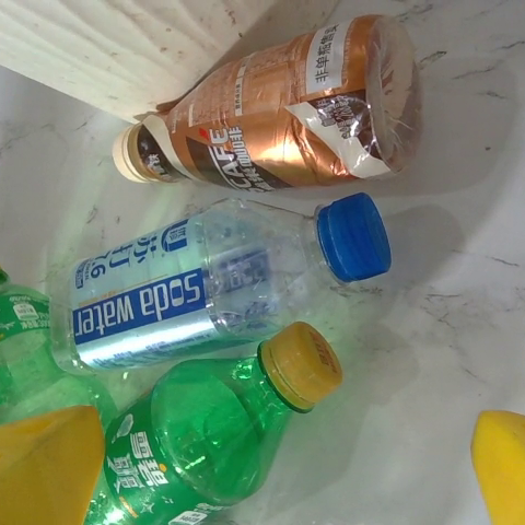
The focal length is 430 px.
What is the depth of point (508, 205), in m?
0.169
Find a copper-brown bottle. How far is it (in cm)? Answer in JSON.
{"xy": [286, 104], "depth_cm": 15.4}
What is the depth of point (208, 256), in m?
0.166
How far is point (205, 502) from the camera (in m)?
0.159
